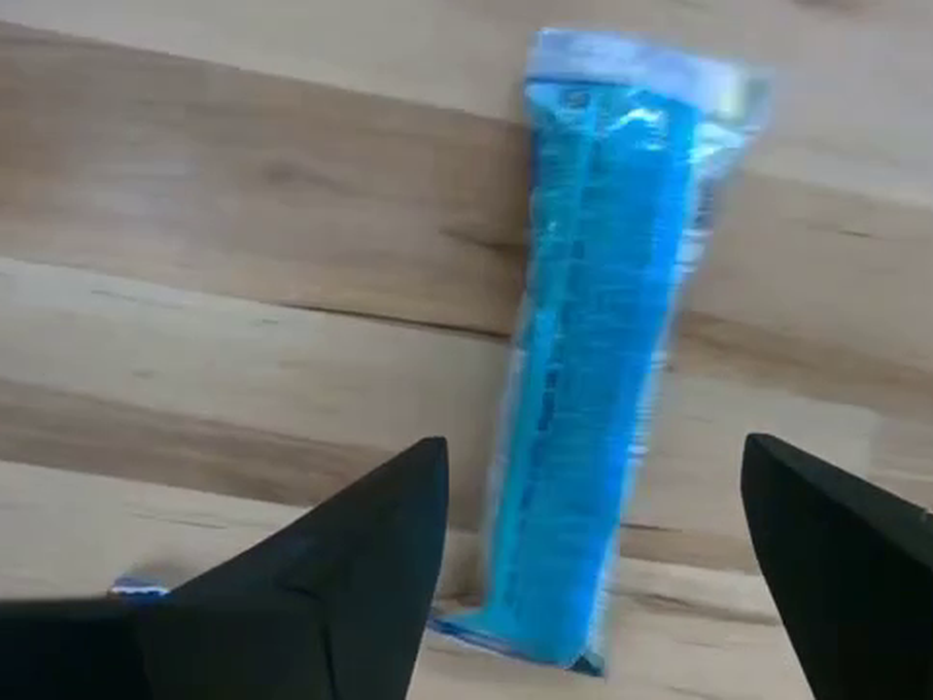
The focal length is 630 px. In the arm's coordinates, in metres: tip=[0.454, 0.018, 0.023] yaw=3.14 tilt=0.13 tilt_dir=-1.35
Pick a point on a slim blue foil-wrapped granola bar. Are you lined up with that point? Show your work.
Slim blue foil-wrapped granola bar: pixel (609, 350)
Where the gripper would land: (592, 434)
Error right in the picture ~ 0.003 m
Error up in the picture ~ 0.016 m
Picture right, in the arm's axes = (cos(yaw), sin(yaw)) = (cos(3.14), sin(3.14)) = (-1.000, 0.002)
Picture up, in the arm's axes = (-sin(yaw), cos(yaw)) = (-0.002, -1.000)
Move = error right * picture right + error up * picture up = 0.003 * (-1.000, 0.002) + 0.016 * (-0.002, -1.000) = (-0.003, -0.016) m
Target = tip + move = (0.454, 0.018) + (-0.003, -0.016) = (0.451, 0.002) m
Distance to move = sqrt((-0.003)**2 + (-0.016)**2) = 0.016 m
Lined up (within 0.02 m)? 0.016 < 0.02, so yes
